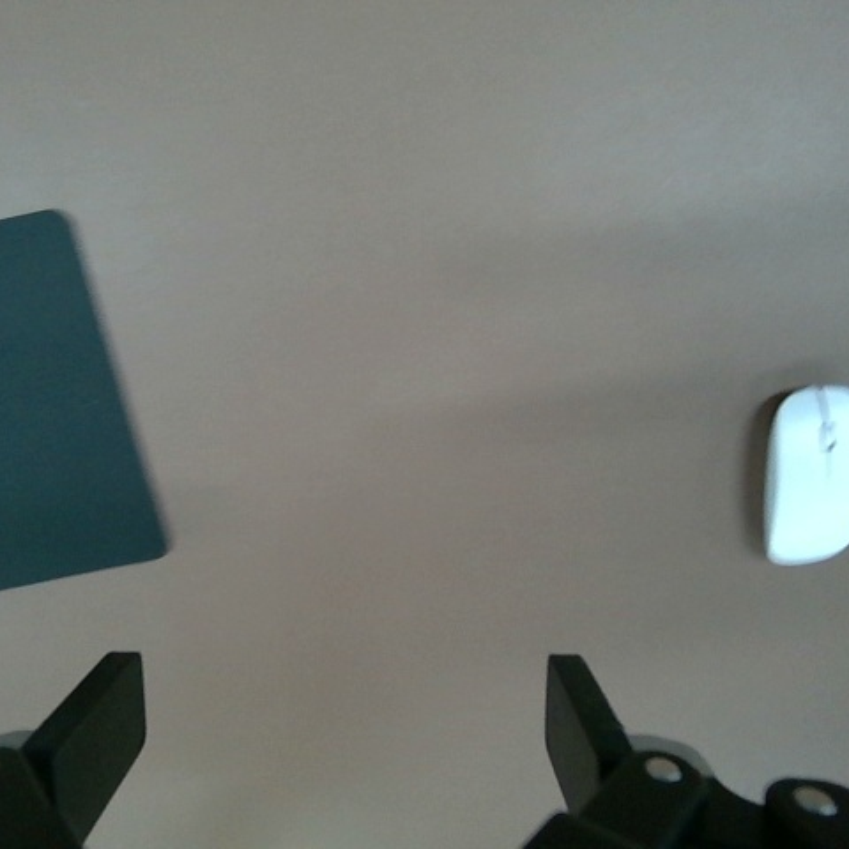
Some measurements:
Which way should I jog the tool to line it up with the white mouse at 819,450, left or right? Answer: Right, that's it.
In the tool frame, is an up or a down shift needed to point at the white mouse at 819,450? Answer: The gripper should go up.
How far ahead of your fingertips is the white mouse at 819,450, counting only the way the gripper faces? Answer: About 24.1 centimetres along the axis.
